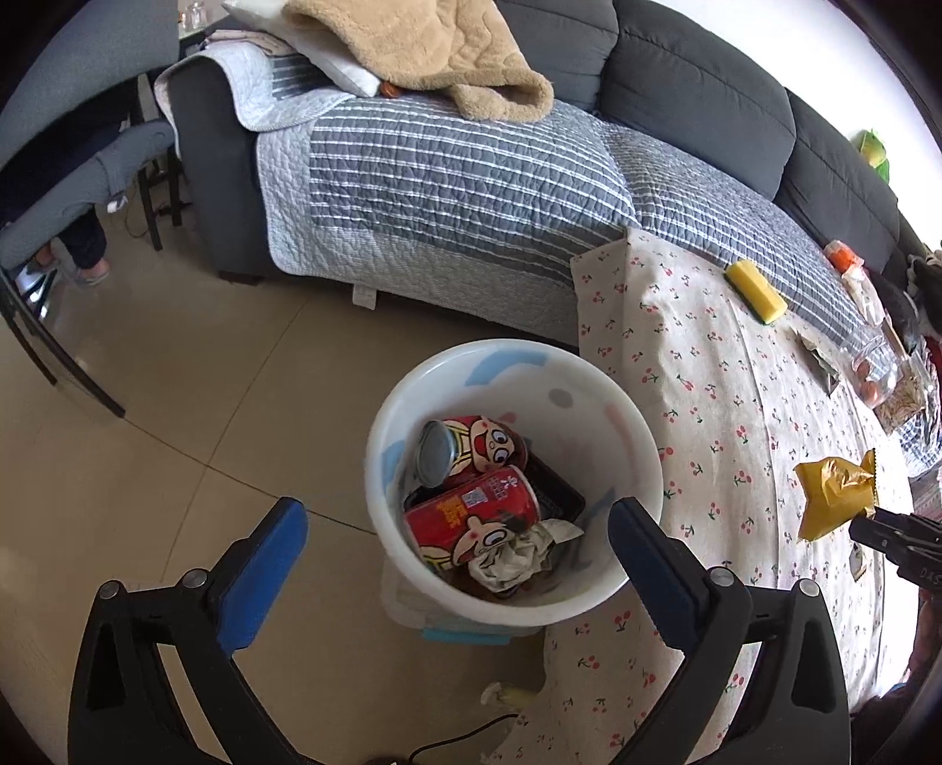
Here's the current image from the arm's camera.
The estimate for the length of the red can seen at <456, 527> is eight centimetres.
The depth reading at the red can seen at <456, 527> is twenty-two centimetres.
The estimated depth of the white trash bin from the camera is twenty-seven centimetres.
